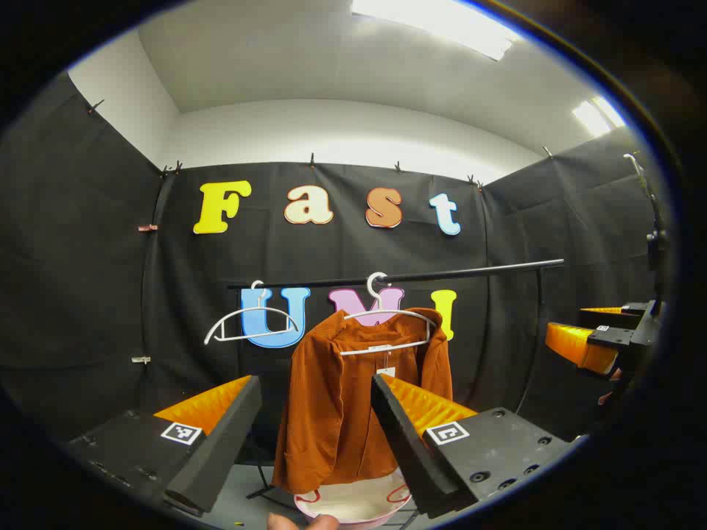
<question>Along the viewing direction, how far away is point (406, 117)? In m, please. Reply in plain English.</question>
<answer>I'd say 1.93 meters.</answer>
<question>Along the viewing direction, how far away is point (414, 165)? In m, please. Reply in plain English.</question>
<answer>I'd say 1.41 meters.</answer>
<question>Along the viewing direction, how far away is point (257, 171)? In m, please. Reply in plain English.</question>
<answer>I'd say 1.11 meters.</answer>
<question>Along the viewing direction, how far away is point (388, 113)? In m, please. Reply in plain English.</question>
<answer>I'd say 1.91 meters.</answer>
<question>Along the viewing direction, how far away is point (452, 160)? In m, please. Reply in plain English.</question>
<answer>I'd say 1.86 meters.</answer>
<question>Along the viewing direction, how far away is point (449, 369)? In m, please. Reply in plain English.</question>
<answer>I'd say 0.52 meters.</answer>
